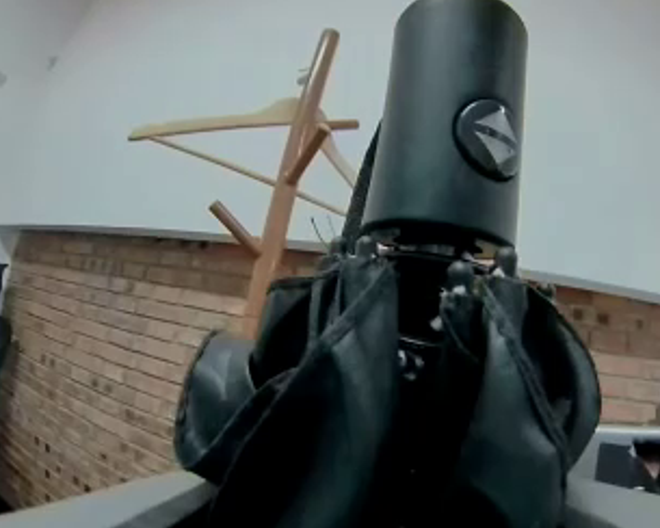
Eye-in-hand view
> For the point at (182, 278) and the point at (215, 122), which is farther from the camera?
point at (182, 278)
> Seen from the camera, which is farther off, the point at (172, 128) or the point at (278, 20)?
point at (278, 20)
> Quick one: depth of the point at (304, 243)? [millimeters] Just the number.
783
> depth from camera for the point at (213, 195)
[millimeters] Just the number.
858
> Could you estimate how far the point at (156, 418) is from the camera? [millimeters] Just the number.
890
